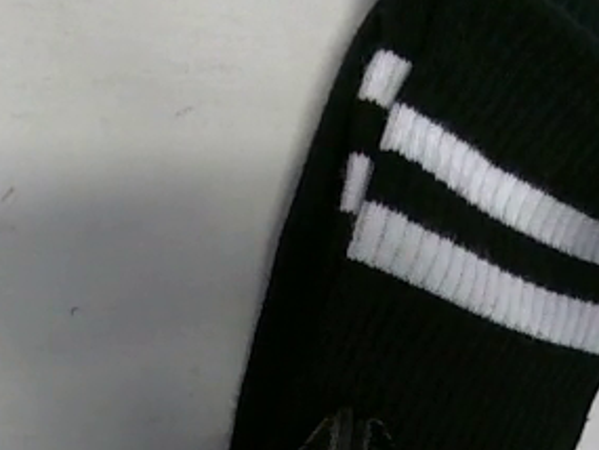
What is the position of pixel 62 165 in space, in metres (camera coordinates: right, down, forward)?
(-0.036, -0.009, 0.132)

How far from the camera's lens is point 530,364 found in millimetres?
169

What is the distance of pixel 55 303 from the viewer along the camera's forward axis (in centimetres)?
13.2

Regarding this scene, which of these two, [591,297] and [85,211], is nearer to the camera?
[85,211]

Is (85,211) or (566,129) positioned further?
(566,129)

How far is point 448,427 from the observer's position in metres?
0.160

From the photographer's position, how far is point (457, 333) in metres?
0.159

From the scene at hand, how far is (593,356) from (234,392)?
0.274 feet

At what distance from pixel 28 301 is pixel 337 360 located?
5.4 cm

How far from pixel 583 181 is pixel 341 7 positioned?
0.060 metres

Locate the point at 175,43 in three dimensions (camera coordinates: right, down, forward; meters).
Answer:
(-0.020, -0.029, 0.140)

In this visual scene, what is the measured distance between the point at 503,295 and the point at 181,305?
2.53 inches

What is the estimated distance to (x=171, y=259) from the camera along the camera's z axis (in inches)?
5.56

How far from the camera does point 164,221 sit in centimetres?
14.0

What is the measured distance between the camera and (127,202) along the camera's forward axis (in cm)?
13.7

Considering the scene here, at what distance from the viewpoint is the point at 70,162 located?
0.436ft

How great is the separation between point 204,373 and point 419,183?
52 mm

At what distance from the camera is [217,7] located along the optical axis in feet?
0.471

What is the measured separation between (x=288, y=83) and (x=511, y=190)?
0.157ft

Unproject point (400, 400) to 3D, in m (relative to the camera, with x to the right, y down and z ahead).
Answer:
(0.019, 0.034, 0.155)
